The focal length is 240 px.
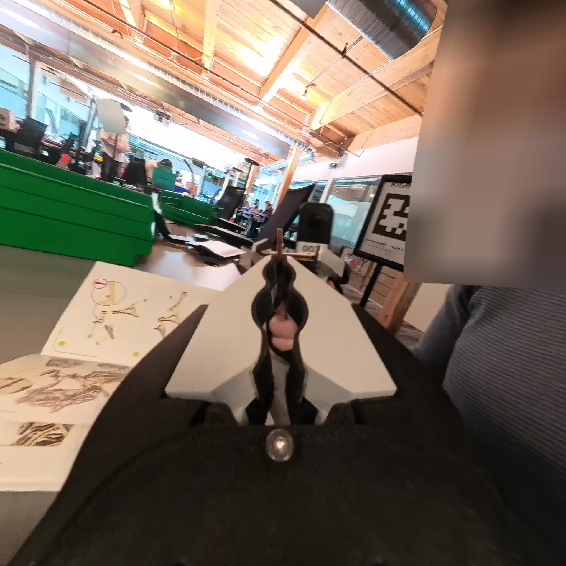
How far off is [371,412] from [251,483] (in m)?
0.033

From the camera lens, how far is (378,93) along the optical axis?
11.731 ft

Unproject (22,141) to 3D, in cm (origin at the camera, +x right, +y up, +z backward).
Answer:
(-346.8, 189.0, -316.2)

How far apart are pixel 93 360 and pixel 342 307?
8.00 inches

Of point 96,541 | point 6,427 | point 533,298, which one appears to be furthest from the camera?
point 533,298

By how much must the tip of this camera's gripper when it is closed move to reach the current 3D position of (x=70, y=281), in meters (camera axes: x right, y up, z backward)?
(-0.254, -0.014, -0.132)

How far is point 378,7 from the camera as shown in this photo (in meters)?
1.879

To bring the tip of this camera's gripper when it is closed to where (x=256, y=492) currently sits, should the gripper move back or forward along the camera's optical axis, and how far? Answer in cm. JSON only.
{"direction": "back", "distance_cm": 10.9}

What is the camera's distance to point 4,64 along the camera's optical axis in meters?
4.254

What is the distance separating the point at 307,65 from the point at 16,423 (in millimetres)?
5565

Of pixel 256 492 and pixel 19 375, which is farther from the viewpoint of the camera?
pixel 19 375

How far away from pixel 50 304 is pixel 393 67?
4666mm

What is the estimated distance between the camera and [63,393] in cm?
13.2

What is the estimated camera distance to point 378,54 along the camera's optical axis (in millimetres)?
3303

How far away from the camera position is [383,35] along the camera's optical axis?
2076mm

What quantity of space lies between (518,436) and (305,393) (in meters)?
0.226

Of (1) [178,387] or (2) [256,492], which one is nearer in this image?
(2) [256,492]

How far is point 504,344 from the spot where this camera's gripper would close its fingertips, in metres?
0.229

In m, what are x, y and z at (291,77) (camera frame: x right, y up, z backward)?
(0.157, 3.981, -4.597)

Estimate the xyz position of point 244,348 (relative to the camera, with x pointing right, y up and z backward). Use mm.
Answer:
(-12, -21, -77)

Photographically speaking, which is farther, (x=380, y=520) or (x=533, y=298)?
(x=533, y=298)

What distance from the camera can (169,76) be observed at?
4573 mm

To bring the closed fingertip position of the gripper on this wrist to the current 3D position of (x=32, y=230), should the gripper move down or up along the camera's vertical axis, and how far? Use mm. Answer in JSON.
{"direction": "up", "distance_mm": 55}

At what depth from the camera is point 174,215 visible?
960 millimetres

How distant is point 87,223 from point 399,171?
5.260m

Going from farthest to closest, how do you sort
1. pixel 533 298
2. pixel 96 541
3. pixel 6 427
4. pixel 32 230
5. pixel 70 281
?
pixel 32 230, pixel 70 281, pixel 533 298, pixel 6 427, pixel 96 541

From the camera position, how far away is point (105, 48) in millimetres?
4267
